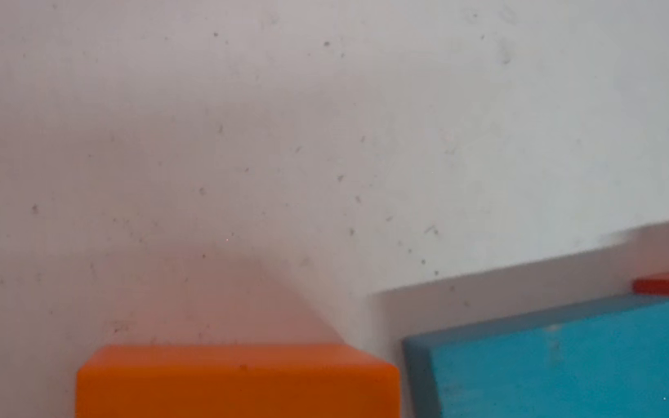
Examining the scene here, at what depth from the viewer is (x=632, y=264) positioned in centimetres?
15.7

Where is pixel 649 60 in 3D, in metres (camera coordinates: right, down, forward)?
(0.077, -0.035, 0.164)

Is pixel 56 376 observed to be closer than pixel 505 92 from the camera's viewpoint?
Yes

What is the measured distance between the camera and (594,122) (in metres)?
0.158

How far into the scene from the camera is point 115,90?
0.124 metres

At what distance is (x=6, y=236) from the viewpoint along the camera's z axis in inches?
4.50

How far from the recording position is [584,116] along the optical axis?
15.7 centimetres

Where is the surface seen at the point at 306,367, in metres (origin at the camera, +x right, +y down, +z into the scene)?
(-0.006, 0.028, 0.103)

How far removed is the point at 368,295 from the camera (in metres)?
0.138

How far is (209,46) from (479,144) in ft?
0.232

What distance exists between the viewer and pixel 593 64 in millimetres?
159

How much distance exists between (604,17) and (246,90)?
94 millimetres

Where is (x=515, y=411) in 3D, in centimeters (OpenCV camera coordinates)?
(3.6, 4.1, 13.0)

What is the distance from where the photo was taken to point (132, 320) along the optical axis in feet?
0.397

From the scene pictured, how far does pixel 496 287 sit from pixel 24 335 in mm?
114

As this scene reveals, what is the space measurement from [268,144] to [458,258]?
0.053 metres

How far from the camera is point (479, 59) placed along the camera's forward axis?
0.151 metres

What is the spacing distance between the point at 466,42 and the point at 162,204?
85 millimetres

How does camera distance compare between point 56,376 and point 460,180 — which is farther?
point 460,180

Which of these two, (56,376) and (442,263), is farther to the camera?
(442,263)
